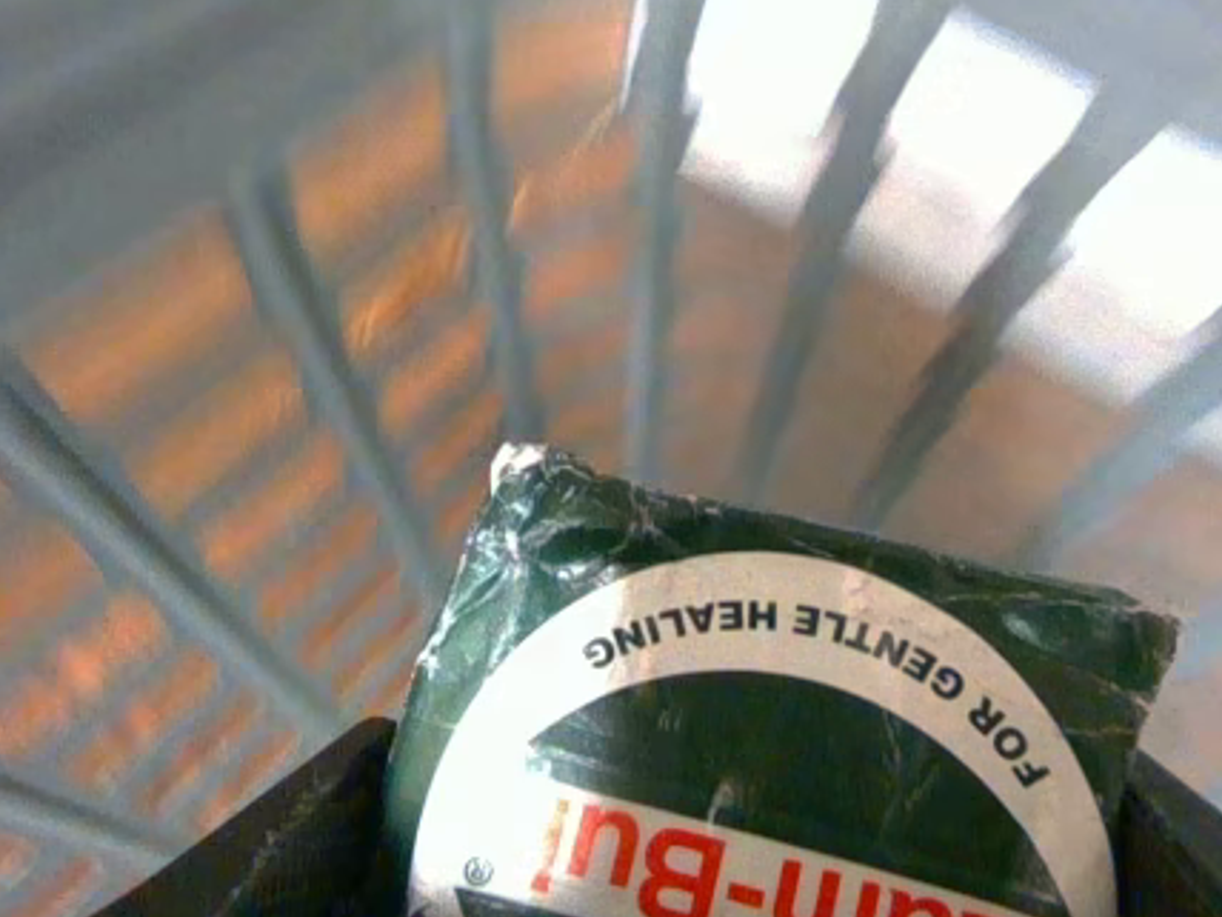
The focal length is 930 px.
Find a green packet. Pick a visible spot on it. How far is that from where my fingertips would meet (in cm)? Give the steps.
Where the fingertips would meet: pixel (693, 775), depth ≈ 9.5 cm
Green packet: pixel (769, 732), depth ≈ 7.3 cm
Forward = object depth - fingertip depth = 7.3 - 9.5 = -2.2 cm
Right of the fingertips ≈ 0.6 cm
Down from the fingertips ≈ -1.1 cm
Straight-line distance = sqrt(forward^2 + right^2 + down^2) = sqrt((-2.2)^2 + 0.6^2 + (-1.1)^2) = 2.5 cm
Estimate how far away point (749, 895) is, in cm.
7.2
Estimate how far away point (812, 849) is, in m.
0.072
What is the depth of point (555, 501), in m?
0.078
